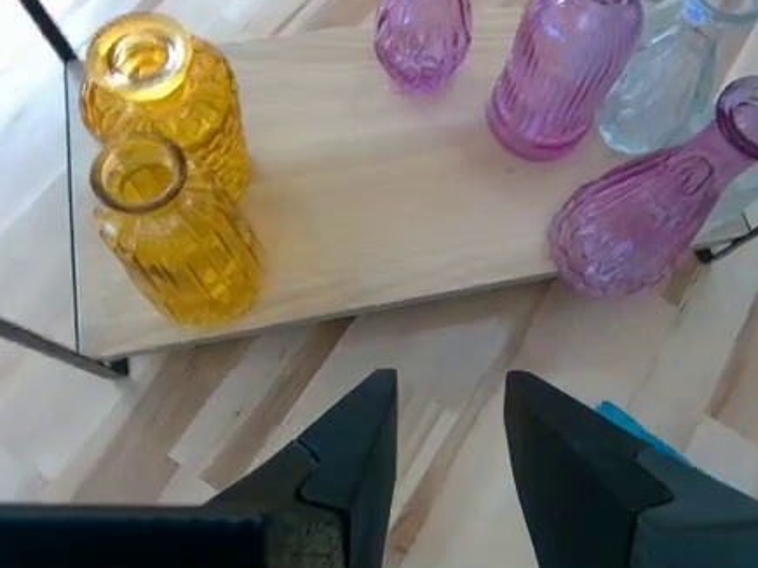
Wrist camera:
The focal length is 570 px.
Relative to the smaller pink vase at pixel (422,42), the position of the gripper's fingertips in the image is lower.
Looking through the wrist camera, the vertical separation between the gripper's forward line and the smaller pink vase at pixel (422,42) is 82 mm up.
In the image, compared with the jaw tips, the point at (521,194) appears higher.
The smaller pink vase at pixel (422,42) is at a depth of 310 mm.
